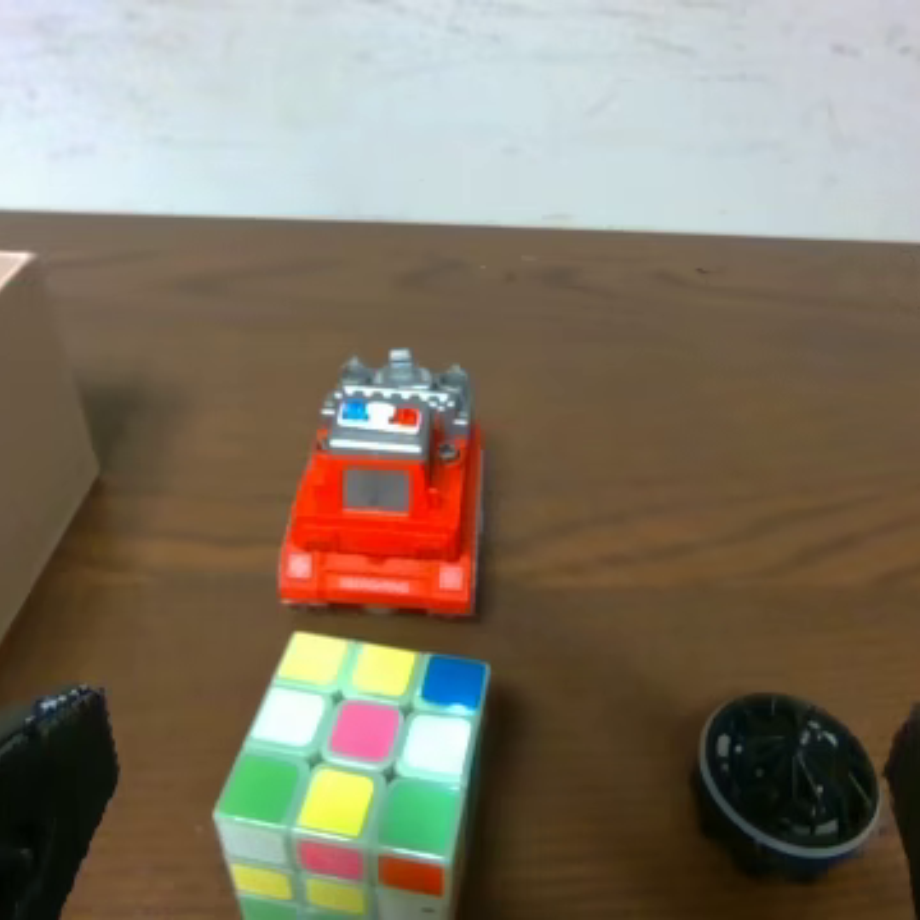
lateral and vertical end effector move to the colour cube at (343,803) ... Left by 3.5 cm and down by 8.0 cm
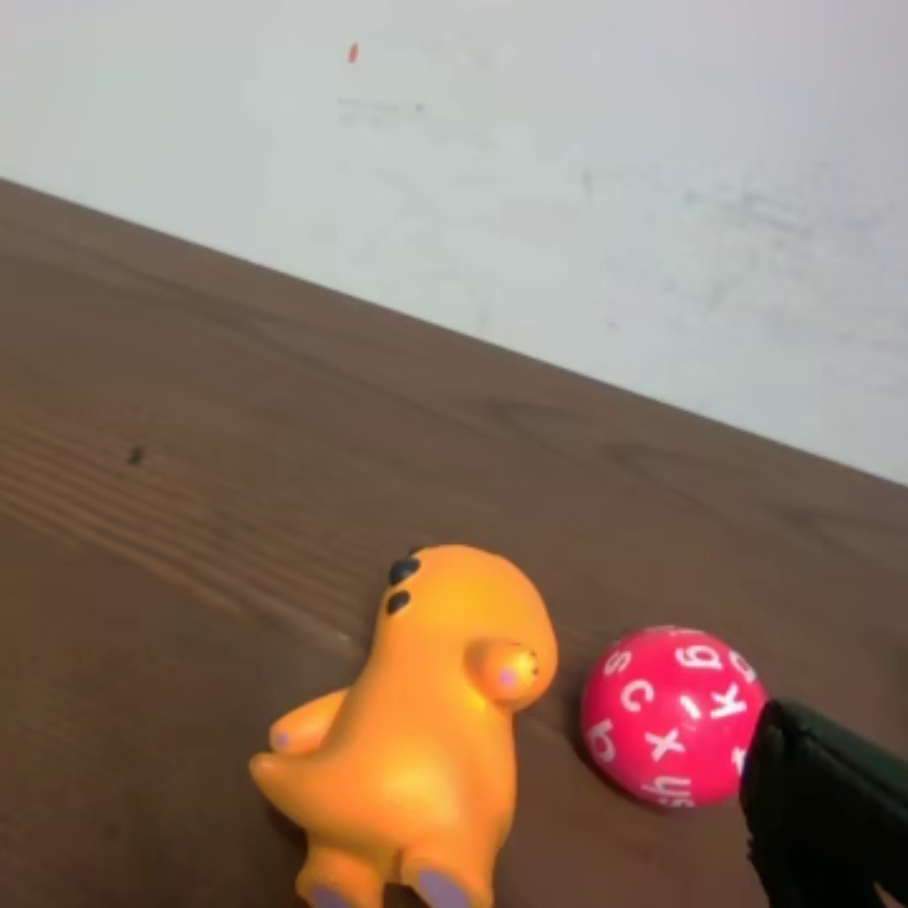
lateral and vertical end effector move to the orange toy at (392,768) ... Right by 1.3 cm and down by 10.1 cm
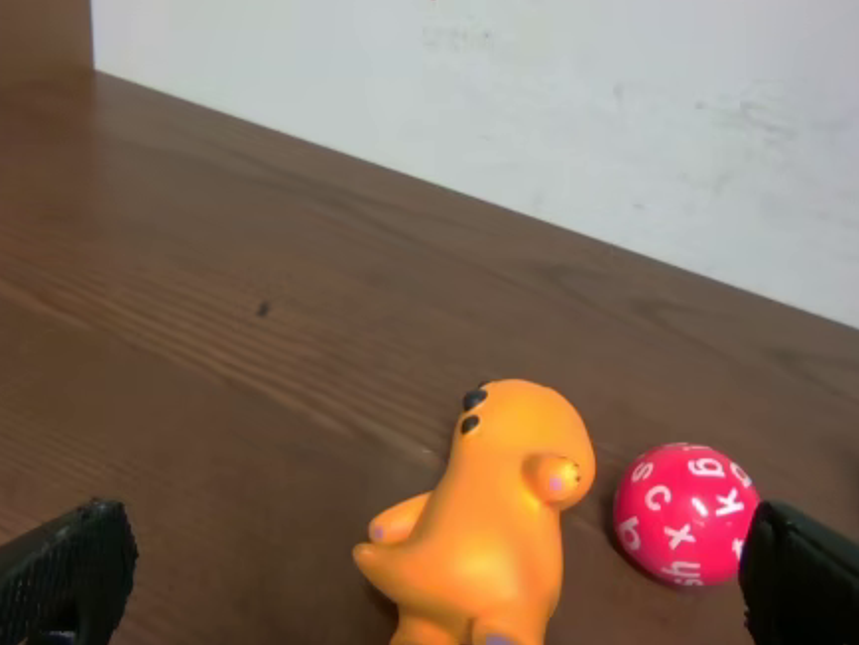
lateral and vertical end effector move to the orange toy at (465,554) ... Right by 1.3 cm and down by 10.1 cm
